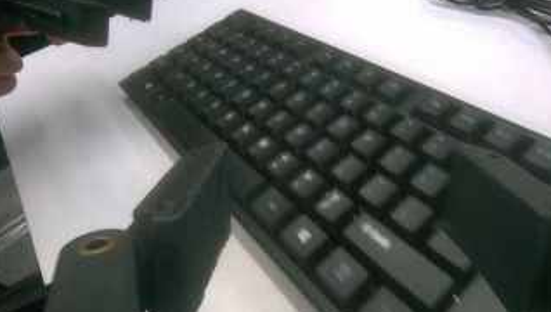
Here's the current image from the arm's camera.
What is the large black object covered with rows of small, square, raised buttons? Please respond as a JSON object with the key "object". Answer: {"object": "keyboard"}
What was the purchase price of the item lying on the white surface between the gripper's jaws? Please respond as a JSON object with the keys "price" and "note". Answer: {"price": null, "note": "The price cannot be determined from the photo."}
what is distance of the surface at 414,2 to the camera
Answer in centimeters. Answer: 31.3 cm
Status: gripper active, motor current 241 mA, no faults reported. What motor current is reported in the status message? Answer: 241 mA
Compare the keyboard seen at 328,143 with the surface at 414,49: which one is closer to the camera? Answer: The keyboard seen at 328,143
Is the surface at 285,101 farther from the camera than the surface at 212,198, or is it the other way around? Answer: The surface at 285,101
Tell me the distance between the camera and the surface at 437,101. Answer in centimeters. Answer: 19.2 cm
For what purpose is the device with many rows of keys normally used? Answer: Typing text into a computer.
